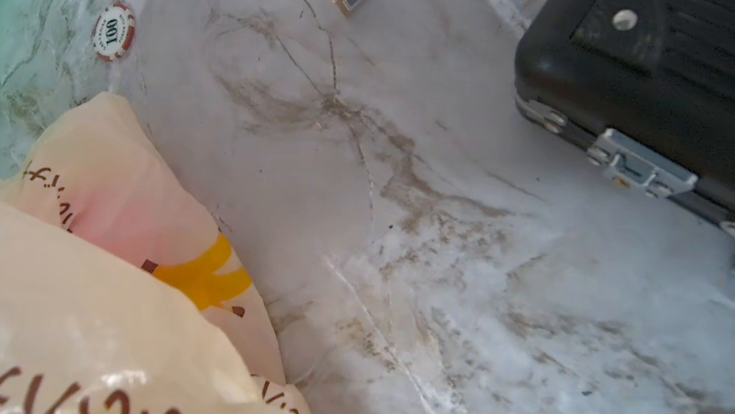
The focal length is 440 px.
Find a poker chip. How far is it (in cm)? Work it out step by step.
Location: (117, 24)
Edges: (113, 4), (113, 59)
Span in the image = 59 - 4 = 55 px
Real span ≈ 4.0 cm
Distance = focal length · real span / span in the image = 440 · 4.0 / 55 = 32.0 cm
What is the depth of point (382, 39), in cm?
23.6
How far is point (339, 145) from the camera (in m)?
0.241
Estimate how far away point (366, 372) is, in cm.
22.1
